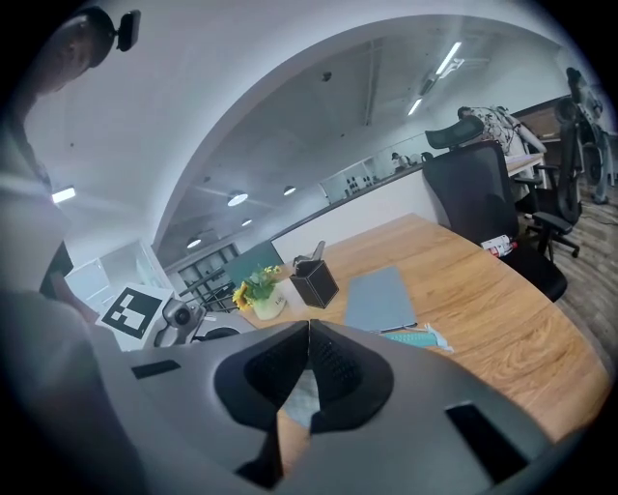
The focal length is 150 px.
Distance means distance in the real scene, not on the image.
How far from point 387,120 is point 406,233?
17.404 ft

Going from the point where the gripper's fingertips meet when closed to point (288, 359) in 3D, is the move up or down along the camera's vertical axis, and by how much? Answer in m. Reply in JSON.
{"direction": "down", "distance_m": 0.022}

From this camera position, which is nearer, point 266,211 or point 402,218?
point 402,218

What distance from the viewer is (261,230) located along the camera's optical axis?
541.6cm

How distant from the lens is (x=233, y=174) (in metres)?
3.365

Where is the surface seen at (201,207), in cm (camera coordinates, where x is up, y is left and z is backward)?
(112.7, 314.6, -358.5)

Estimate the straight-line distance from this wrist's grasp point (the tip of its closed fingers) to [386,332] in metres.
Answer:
0.233

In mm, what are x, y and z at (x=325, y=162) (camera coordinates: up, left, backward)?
(2803, -524, -4512)

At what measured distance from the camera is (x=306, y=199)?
5049 mm

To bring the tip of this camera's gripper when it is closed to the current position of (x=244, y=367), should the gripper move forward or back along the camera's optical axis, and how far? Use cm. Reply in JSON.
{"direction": "back", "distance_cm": 5.5}

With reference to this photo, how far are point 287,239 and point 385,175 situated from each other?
4789mm

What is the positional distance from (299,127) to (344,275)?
3985 millimetres

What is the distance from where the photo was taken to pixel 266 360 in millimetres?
66

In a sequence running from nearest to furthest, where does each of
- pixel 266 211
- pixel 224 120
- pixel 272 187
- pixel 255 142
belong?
pixel 224 120, pixel 255 142, pixel 272 187, pixel 266 211

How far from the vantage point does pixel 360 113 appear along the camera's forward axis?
3.296 m

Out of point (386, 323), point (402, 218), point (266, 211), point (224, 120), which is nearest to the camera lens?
point (386, 323)

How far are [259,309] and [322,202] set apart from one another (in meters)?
5.036

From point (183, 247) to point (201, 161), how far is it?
4.167 m

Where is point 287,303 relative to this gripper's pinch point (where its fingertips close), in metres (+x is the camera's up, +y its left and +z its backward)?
(-0.171, 0.084, -0.447)

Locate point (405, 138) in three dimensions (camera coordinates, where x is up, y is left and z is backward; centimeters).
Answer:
(341.0, -300.1, -352.7)

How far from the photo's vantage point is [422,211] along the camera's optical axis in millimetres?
715

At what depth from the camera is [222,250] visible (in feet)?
16.382

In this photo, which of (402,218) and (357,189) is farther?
(357,189)

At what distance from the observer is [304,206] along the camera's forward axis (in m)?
5.107

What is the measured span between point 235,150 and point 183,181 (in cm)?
188.8

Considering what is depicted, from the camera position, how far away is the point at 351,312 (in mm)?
334

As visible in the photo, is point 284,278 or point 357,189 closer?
point 284,278
